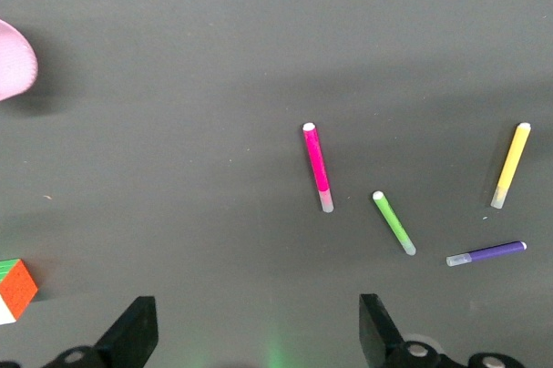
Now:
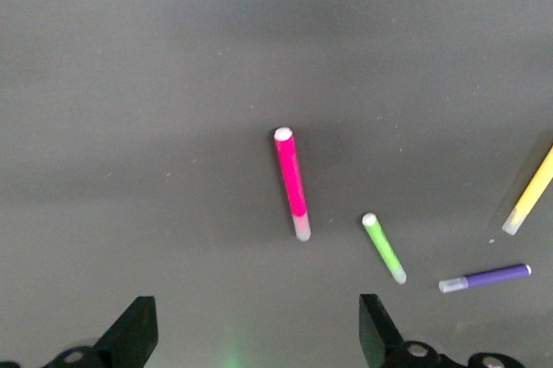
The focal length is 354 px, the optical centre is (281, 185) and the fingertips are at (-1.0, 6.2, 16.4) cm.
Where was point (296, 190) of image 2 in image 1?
[320, 169]
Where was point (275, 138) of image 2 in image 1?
[303, 130]
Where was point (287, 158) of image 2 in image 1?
[312, 143]
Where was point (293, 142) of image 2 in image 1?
[316, 132]
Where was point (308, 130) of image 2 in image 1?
[326, 125]
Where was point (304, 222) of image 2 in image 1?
[328, 197]
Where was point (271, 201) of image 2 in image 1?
[303, 181]
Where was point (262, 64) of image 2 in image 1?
[294, 82]
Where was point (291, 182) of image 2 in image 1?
[316, 163]
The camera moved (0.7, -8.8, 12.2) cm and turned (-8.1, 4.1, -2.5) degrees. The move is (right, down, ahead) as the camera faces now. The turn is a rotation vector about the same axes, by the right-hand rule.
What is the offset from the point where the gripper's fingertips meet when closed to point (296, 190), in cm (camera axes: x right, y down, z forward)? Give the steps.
Match in image 1: (320, 169)
Lens distortion: small
Without the rotation = (320, 169) rotated by (8.1, -4.1, 2.5) degrees = (297, 120)
Shift in y = 120 − 190 = -70 px
Pixels from centre = 120 − 185 = -65 px
Depth = (focal length × move down − pixels from centre × move ahead) ÷ shift = (354 × (-8.8) − (-65) × 12.2) ÷ (-70) = (-3115.2 − (-793)) ÷ (-70) = -2322.2 ÷ (-70) = 33.2 cm
Right of the camera = (x − centre x) × depth ÷ focal length = (296 − 281) × 33.2 ÷ 354 = 1.4 cm
Down from the camera = (y − centre y) × depth ÷ focal length = (190 − 185) × 33.2 ÷ 354 = 0.5 cm
From the fingertips = (right, down, depth) − fingertips = (1.4, 0.5, 33.2) − (-1.0, 6.2, 16.4) = (2.4, -5.7, 16.8) cm
Between the fingers? no
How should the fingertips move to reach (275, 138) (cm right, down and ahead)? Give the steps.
Match in image 1: (303, 130)
Lens distortion: small
Without the rotation = (303, 130) rotated by (8.1, -4.1, 2.5) degrees = (281, 78)
Shift in y = 78 − 138 = -60 px
Pixels from centre = 78 − 185 = -107 px
Depth = (focal length × move down − pixels from centre × move ahead) ÷ shift = (354 × (-8.8) − (-107) × 12.2) ÷ (-60) = (-3115.2 − (-1305.4)) ÷ (-60) = -1809.8 ÷ (-60) = 30.2 cm
Right of the camera = (x − centre x) × depth ÷ focal length = (275 − 281) × 30.2 ÷ 354 = -0.5 cm
Down from the camera = (y − centre y) × depth ÷ focal length = (138 − 185) × 30.2 ÷ 354 = -4.0 cm
From the fingertips = (right, down, depth) − fingertips = (-0.5, -4.0, 30.2) − (-1.0, 6.2, 16.4) = (0.5, -10.2, 13.8) cm
Between the fingers? no
